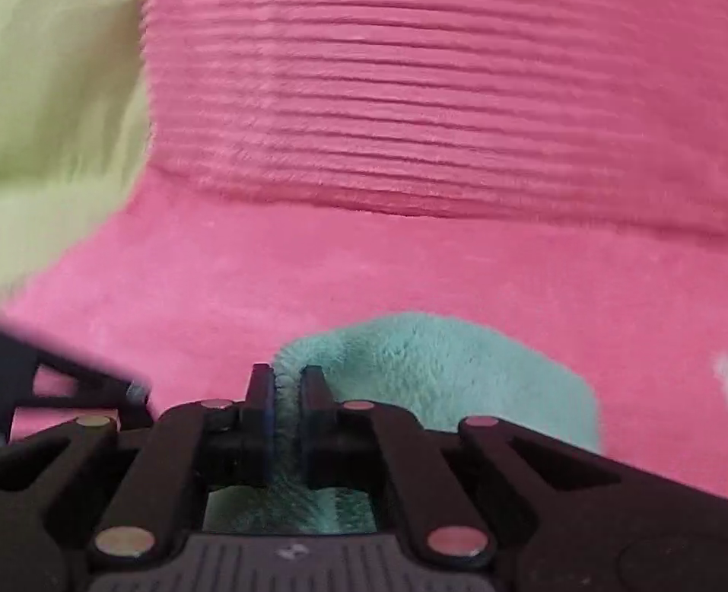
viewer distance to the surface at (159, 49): 55 cm.
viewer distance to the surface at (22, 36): 58 cm.
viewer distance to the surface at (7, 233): 51 cm.
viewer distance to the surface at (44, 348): 17 cm.
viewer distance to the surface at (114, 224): 52 cm.
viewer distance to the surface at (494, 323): 37 cm.
